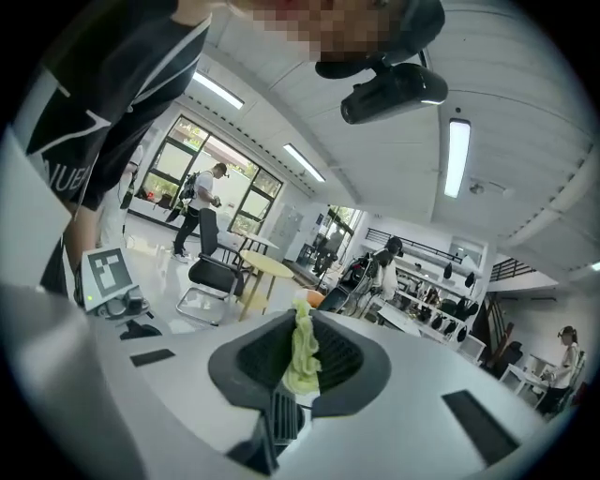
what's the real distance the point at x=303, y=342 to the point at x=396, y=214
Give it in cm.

roughly 384 centimeters

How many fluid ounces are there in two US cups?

There are 16 US fluid ounces in two US cups.

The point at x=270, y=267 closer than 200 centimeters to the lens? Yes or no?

Yes.

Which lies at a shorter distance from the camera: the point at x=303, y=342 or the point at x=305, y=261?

It's the point at x=303, y=342.

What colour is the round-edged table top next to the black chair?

The table top is pale yellow.

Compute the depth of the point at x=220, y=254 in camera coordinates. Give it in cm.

Roughly 276 centimeters.

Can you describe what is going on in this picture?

This is a wide fisheye view of a bright indoor room with long ceiling lights, large windows, tables and chairs. Several people are spread around the room, and one is leaning in close to the camera. In the foreground, a dark gripper is near a crumpled, soft-looking item.

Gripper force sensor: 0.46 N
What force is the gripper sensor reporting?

The gripper sensor is reporting 0.46 N.

